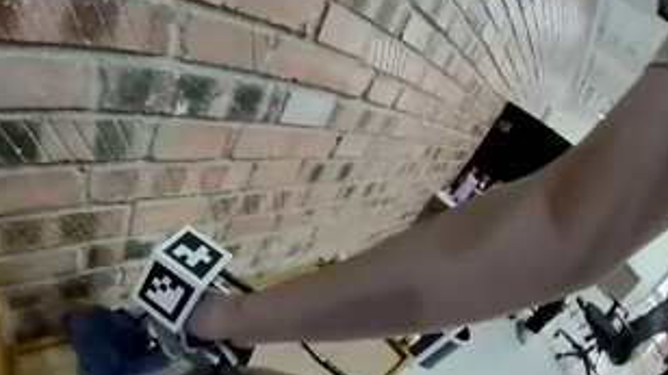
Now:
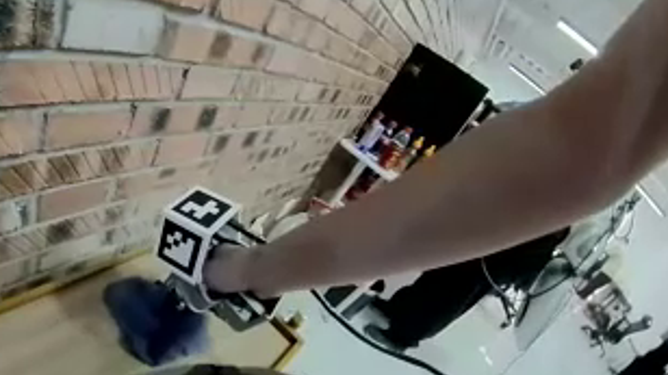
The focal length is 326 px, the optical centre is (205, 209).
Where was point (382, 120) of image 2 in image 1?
[475, 174]
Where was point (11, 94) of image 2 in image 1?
[242, 150]
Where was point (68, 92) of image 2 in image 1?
[272, 150]
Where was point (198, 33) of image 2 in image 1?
[353, 111]
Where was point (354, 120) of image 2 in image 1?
[450, 173]
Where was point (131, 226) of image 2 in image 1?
[272, 254]
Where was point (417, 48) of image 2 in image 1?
[508, 107]
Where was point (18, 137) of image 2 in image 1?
[234, 179]
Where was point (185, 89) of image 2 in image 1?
[336, 151]
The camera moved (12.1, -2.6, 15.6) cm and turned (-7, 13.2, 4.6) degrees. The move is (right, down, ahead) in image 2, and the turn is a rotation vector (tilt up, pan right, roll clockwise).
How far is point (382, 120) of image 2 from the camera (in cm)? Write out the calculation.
Match in image 1: (475, 174)
Lens distortion: too large to triangulate
Depth by eye ≈ 119.0 cm
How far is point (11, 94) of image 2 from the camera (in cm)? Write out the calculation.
Match in image 1: (242, 150)
Lens distortion: too large to triangulate
Depth by eye ≈ 27.0 cm
